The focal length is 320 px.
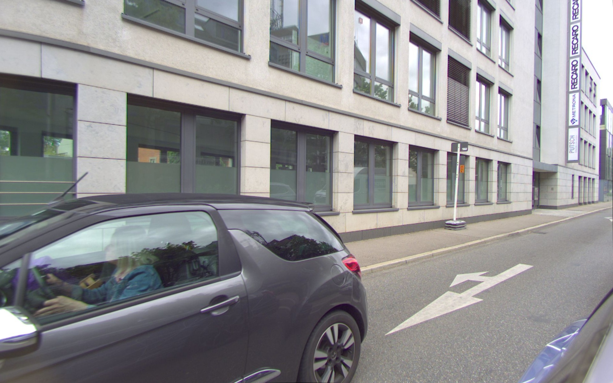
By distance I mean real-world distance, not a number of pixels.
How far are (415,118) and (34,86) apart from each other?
956 cm

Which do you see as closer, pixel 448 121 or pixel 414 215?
pixel 414 215

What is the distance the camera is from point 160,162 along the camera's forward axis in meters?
5.44

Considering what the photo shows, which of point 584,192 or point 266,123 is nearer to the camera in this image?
point 266,123

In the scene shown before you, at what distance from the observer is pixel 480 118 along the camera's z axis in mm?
14476

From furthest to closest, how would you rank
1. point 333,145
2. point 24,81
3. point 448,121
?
1. point 448,121
2. point 333,145
3. point 24,81

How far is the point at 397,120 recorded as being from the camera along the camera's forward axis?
31.7ft

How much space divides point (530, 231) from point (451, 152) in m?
3.94

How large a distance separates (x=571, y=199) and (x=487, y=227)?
21080mm

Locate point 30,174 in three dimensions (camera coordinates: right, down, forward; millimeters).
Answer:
(-3815, -175, 4439)

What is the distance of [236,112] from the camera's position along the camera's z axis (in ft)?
20.6

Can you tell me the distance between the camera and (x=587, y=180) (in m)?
32.6

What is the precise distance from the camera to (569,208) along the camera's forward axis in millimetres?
23495

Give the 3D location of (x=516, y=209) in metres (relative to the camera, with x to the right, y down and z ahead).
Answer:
(11.56, 1.12, 17.09)

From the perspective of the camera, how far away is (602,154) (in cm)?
3747

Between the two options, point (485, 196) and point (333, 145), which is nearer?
point (333, 145)

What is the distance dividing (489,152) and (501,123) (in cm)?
273

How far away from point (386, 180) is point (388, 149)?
1017 millimetres

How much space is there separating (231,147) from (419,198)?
7.29 meters

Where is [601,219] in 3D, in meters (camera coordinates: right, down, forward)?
(15.19, 1.55, 16.08)

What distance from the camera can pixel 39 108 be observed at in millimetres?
6778

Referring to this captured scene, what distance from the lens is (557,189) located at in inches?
942

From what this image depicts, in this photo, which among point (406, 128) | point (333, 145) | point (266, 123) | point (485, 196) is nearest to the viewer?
point (266, 123)
